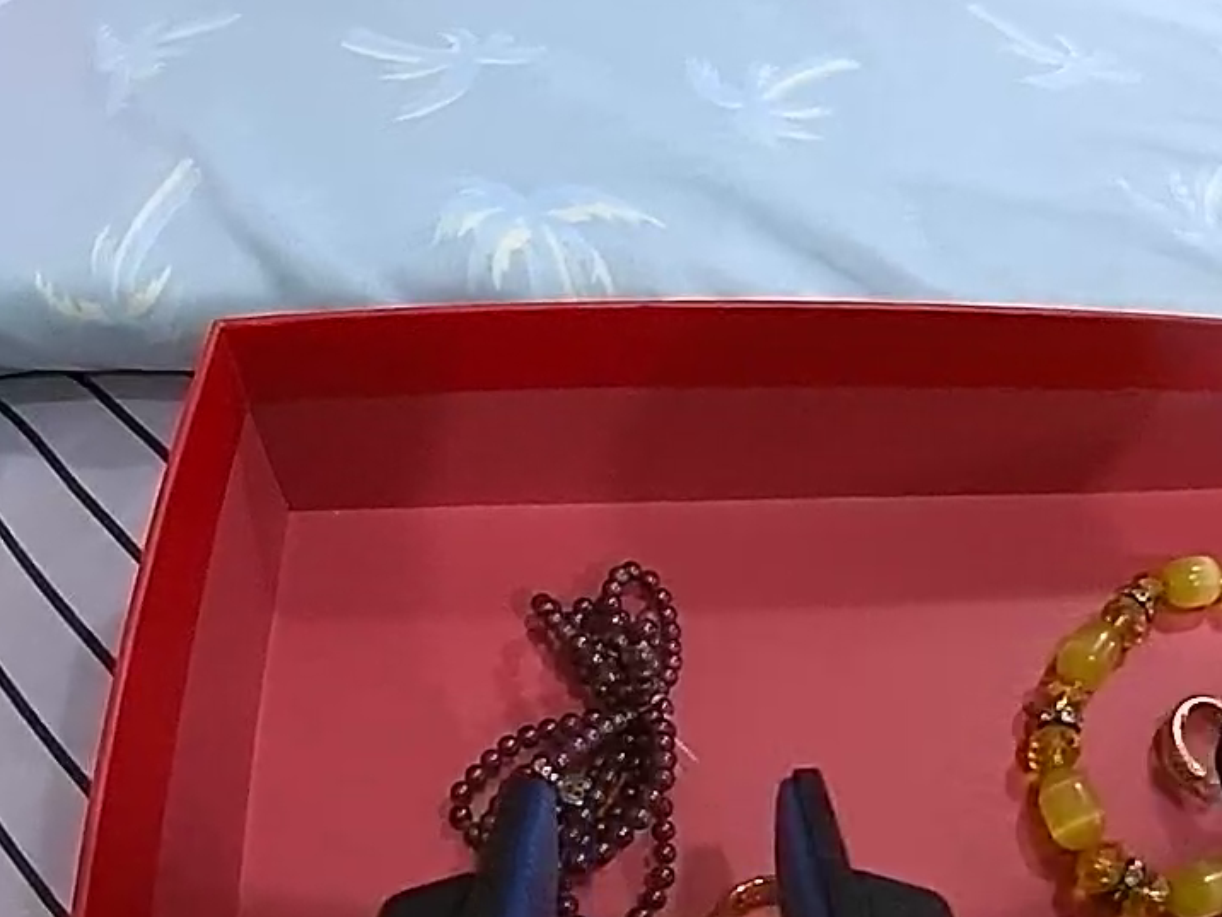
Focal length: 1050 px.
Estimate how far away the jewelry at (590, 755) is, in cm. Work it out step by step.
Physical size ≈ 3.1 cm
Endpoints: (481, 753), (674, 758)
Apparent size = sqrt((674 - 481)^2 + (758 - 753)^2) = 193 px
Distance from the camera = focal length * physical size / apparent size = 1050 * 3.1 / 193 = 16.9 cm
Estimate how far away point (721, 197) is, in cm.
20.2
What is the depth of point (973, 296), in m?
0.191
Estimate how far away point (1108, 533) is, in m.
0.197
